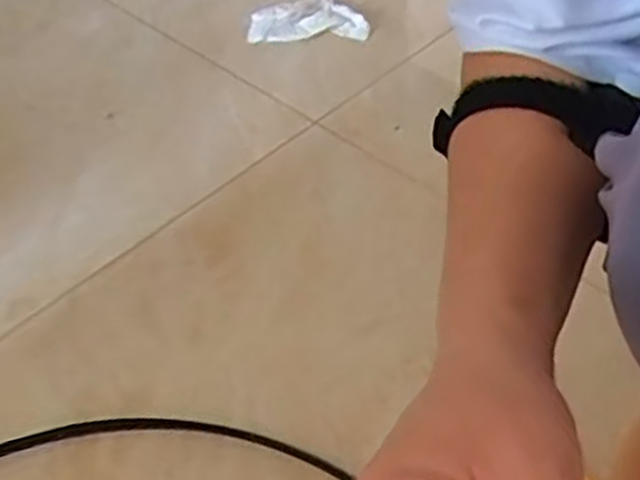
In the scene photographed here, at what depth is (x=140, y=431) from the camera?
1.738 ft

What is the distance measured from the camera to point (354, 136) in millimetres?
713

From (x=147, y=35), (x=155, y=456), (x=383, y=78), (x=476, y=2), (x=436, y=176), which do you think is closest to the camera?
(x=476, y=2)

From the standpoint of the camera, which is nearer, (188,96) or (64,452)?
(64,452)

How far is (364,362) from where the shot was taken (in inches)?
21.58

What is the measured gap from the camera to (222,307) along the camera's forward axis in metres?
0.595

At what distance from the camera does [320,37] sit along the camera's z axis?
0.817m

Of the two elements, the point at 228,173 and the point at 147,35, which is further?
the point at 147,35

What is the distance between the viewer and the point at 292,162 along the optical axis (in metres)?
0.701

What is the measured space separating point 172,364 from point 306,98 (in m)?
0.298

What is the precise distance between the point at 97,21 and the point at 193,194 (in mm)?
292

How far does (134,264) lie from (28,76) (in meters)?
0.271

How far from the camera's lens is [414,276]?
1.938 feet

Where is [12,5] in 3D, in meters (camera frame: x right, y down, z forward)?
(-0.333, -0.257, 0.924)

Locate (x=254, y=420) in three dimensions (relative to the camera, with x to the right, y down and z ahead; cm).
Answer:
(-4.2, 11.8, 52.9)

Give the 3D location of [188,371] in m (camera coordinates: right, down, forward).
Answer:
(-0.089, 0.090, 0.560)

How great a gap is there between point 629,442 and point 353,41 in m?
0.486

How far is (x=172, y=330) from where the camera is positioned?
0.586 metres

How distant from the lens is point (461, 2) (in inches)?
13.46

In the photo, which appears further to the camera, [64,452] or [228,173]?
[228,173]

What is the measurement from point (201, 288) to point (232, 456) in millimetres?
146

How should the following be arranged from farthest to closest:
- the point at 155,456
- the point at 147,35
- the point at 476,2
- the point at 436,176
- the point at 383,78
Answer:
the point at 147,35 > the point at 383,78 > the point at 436,176 > the point at 155,456 > the point at 476,2

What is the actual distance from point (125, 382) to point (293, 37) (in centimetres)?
41.2
